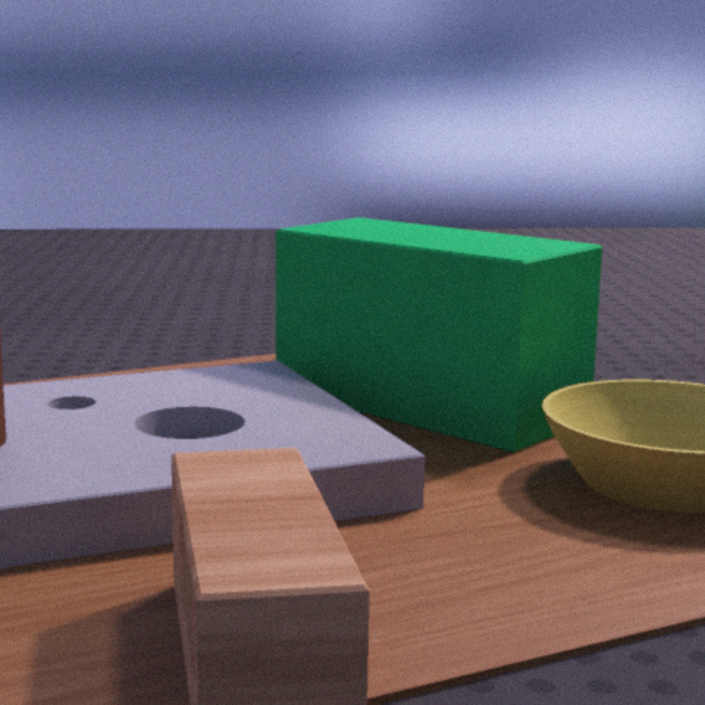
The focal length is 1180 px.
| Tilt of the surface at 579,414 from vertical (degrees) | 30 |
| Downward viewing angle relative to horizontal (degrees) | 14 |
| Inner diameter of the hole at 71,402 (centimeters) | 1.4 |
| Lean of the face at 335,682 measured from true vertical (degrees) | 0 |
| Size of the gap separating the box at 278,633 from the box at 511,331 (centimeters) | 10.6 |
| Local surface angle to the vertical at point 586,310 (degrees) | 0 |
